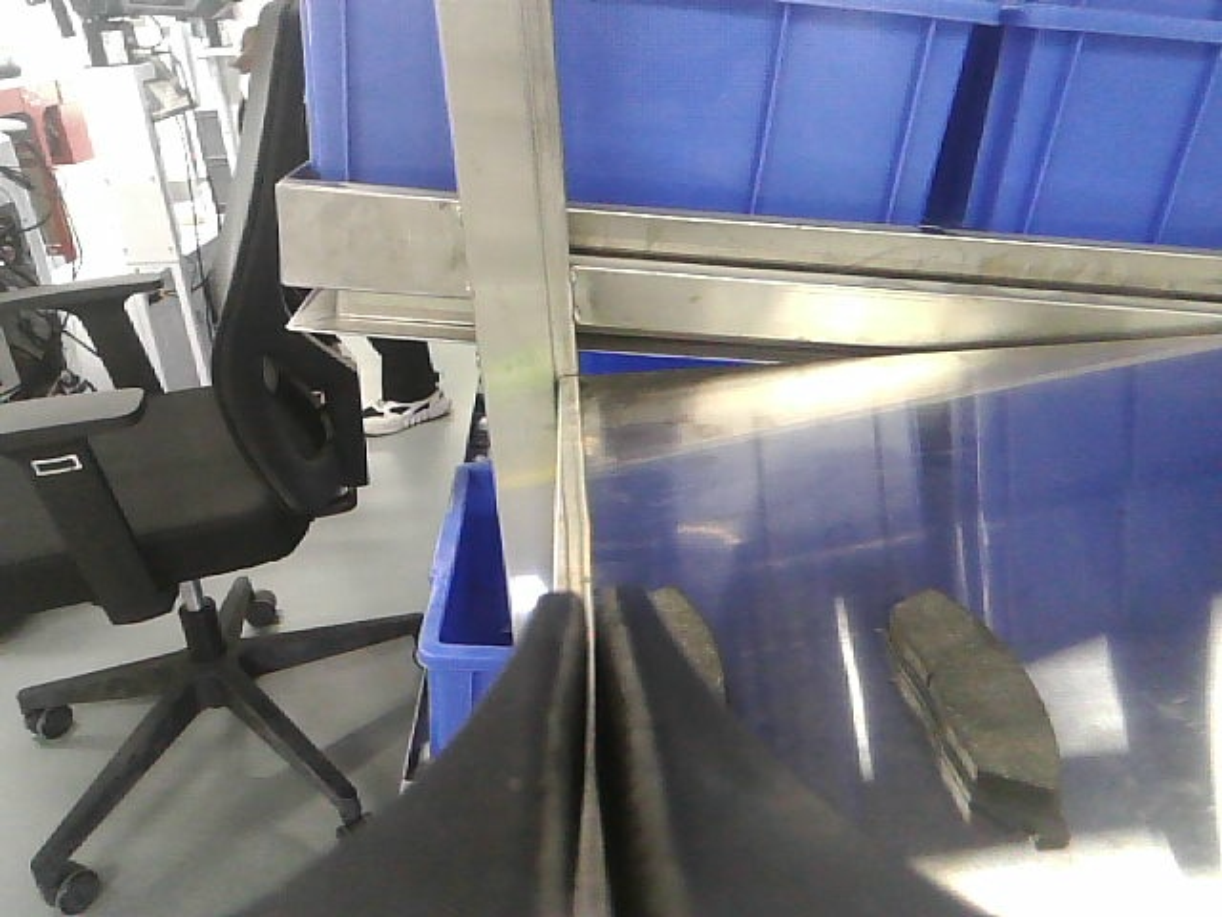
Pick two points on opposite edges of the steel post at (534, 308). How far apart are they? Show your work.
Actual span ≈ 6.1 cm
Opposite edges: (475, 314), (572, 305)
Span in pixels = √((572 - 475)² + (314 - 305)²) = 97 px
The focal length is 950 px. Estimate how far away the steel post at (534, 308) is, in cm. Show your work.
Distance = focal length · actual span / span in pixels = 950 · 6.1 / 97 = 59.7 cm
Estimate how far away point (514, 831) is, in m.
0.069
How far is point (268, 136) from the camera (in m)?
0.968
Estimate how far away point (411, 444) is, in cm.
234.6
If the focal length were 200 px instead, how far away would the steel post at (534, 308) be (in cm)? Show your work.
Distance = focal length · actual span / span in pixels = 200 · 6.1 / 97 = 12.6 cm
